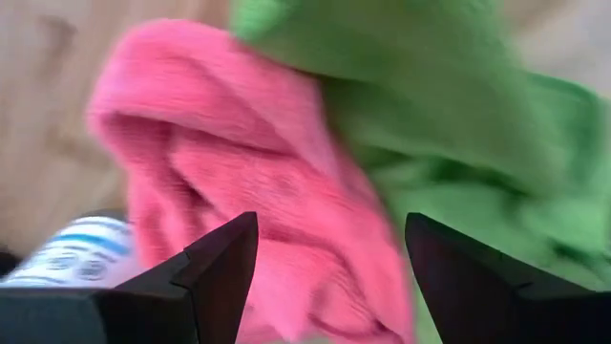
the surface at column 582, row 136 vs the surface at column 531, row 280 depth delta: 0.085m.
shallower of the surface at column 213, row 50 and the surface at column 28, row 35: The surface at column 213, row 50.
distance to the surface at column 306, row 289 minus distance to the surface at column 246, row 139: 0.023m.
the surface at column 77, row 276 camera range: 0.154m.
